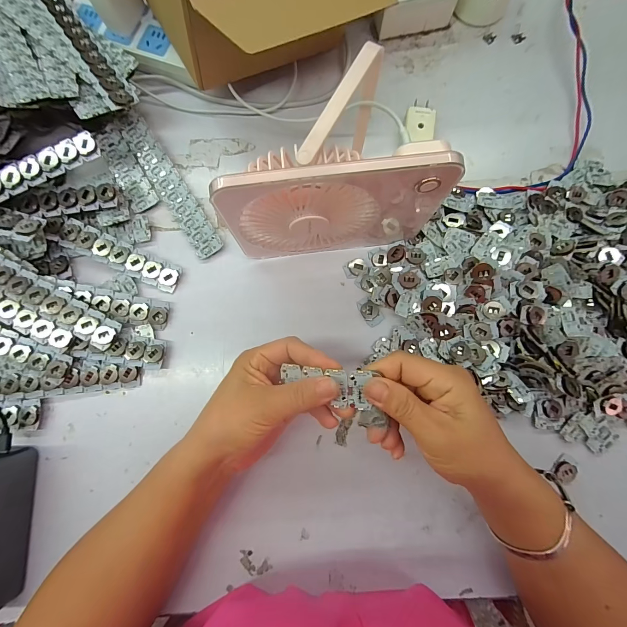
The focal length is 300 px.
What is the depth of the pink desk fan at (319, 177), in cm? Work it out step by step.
Edge pixels: (211, 201), (382, 47)
True size ≈ 20.1 cm
Size in the image = sqrt((382 - 211)^2 + (201 - 47)^2) = 230 px
Distance from the camera = focal length * true size / size in the image = 300 * 20.1 / 230 = 26.2 cm
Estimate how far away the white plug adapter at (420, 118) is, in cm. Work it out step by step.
Edge pixels: (415, 99), (415, 142)
True size ≈ 4.7 cm
Size in the image = 142 - 99 = 43 px
Distance from the camera = focal length * true size / size in the image = 300 * 4.7 / 43 = 32.8 cm
